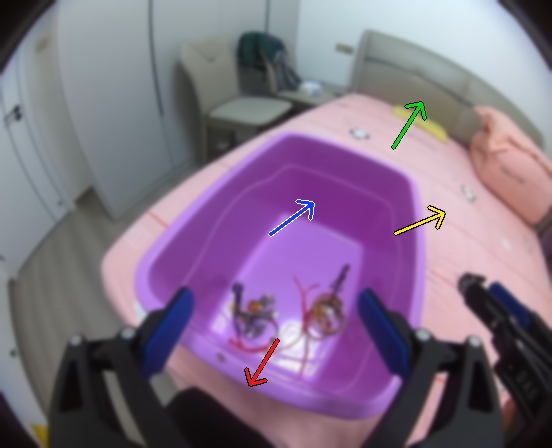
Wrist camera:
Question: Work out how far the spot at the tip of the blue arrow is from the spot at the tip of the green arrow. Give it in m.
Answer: 1.582 m.

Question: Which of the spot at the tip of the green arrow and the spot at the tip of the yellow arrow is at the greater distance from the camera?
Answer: The spot at the tip of the green arrow.

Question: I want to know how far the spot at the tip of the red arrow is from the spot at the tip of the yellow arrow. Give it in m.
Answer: 0.733 m.

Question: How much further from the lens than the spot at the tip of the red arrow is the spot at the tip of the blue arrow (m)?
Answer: 0.316 m.

